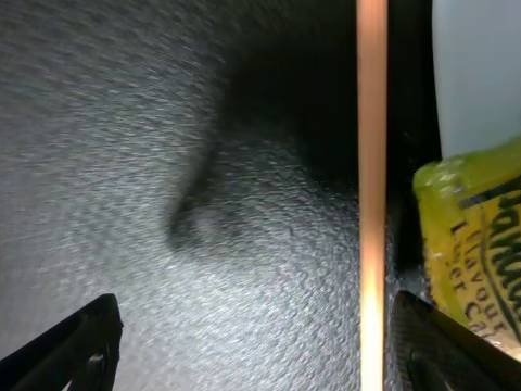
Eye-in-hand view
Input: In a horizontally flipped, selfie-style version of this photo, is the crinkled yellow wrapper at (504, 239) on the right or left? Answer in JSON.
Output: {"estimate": "left"}
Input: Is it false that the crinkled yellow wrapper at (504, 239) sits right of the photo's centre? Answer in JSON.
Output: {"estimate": "no"}
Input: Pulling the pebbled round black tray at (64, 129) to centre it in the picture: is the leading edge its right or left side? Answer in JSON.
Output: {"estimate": "right"}
